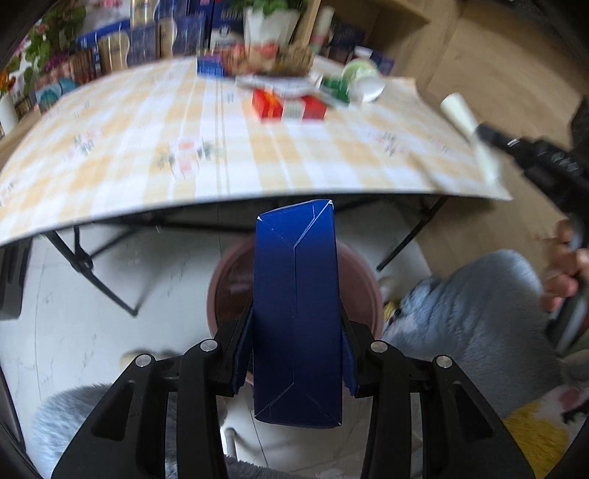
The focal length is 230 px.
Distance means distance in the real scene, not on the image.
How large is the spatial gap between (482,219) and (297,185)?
2.439 feet

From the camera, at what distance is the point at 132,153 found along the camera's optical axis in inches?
7.34

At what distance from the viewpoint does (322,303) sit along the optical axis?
0.10 m

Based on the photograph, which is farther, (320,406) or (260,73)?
(260,73)

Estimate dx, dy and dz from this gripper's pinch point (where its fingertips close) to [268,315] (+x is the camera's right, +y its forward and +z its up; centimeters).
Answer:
(-1.1, -2.9, 0.2)

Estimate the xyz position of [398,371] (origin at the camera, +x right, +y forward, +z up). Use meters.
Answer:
(0.035, 0.060, -0.042)

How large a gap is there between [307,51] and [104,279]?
81.6cm

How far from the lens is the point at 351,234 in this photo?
0.83m

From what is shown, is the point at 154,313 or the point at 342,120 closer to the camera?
the point at 342,120

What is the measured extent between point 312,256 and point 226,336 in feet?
0.17

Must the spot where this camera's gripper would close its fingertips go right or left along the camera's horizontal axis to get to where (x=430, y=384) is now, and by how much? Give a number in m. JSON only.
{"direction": "right", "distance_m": 0.048}

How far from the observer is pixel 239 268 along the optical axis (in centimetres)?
35.4

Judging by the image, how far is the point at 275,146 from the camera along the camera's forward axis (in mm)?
229

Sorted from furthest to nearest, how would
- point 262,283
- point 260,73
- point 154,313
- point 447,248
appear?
point 447,248 → point 154,313 → point 260,73 → point 262,283

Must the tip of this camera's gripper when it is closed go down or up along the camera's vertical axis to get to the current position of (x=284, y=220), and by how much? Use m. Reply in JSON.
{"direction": "up", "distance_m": 0.047}

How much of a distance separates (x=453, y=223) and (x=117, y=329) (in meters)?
1.19

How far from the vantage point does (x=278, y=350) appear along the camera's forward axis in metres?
0.10

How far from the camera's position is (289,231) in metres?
0.12

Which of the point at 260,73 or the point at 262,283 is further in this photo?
the point at 260,73

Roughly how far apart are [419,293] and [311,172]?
1.058ft

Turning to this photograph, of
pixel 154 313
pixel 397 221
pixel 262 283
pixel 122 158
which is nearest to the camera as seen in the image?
pixel 262 283

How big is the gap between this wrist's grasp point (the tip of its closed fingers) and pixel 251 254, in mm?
242

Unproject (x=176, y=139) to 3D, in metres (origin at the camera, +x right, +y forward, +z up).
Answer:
(-0.129, 0.208, 0.117)

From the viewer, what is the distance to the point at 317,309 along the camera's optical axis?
0.10 meters

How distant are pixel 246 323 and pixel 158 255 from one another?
0.68 m

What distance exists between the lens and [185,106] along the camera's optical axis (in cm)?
25.2

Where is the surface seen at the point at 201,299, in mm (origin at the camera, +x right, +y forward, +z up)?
(-266, 607, -157)
